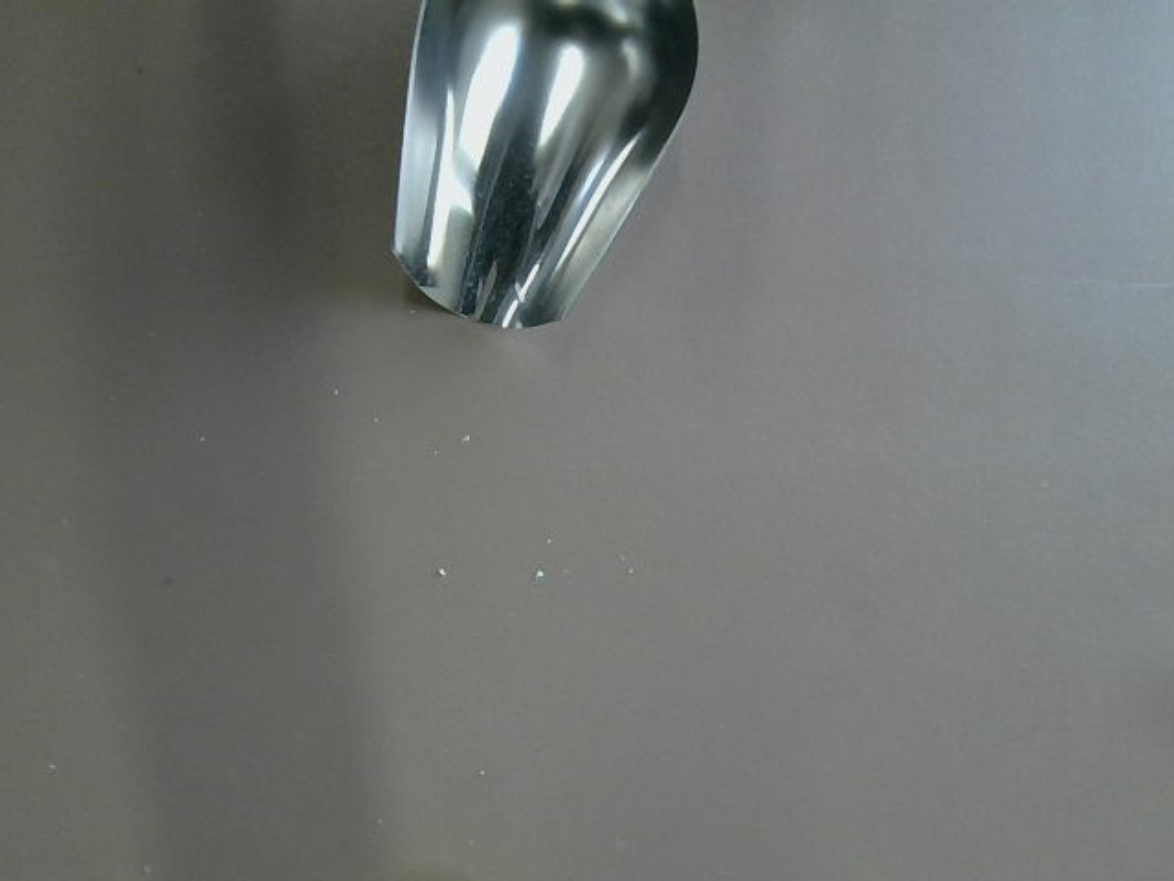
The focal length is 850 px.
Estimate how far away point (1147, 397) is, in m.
0.36
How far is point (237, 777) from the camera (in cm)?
34.1
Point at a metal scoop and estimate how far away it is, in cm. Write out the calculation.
Position in the image: (543, 101)
Endpoints: (404, 145), (652, 168)
Size in the image = √((652 - 404)² + (168 - 145)²) = 249 px
True size ≈ 8.8 cm
Distance = focal length × true size / size in the image = 850 × 8.8 / 249 = 30.0 cm
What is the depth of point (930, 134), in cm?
34.4
